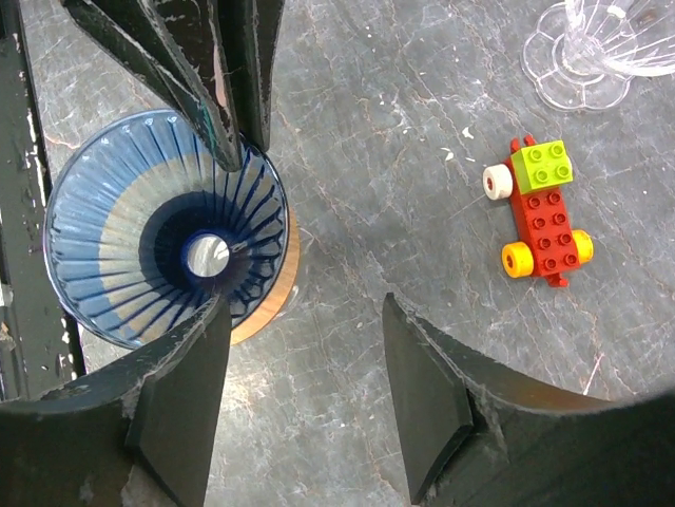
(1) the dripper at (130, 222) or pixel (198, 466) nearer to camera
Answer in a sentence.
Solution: Between the dripper at (130, 222) and pixel (198, 466), the one more in the foreground is pixel (198, 466).
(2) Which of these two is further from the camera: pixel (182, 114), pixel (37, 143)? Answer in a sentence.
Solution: Measured from the camera, the farther of pixel (182, 114) and pixel (37, 143) is pixel (37, 143).
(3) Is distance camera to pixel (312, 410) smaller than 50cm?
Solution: yes
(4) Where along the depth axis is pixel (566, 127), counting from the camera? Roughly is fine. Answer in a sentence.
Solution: From where the picture was taken, pixel (566, 127) is about 39cm away.
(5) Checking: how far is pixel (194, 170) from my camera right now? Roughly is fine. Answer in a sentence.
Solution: Pixel (194, 170) sits 20cm from the camera.
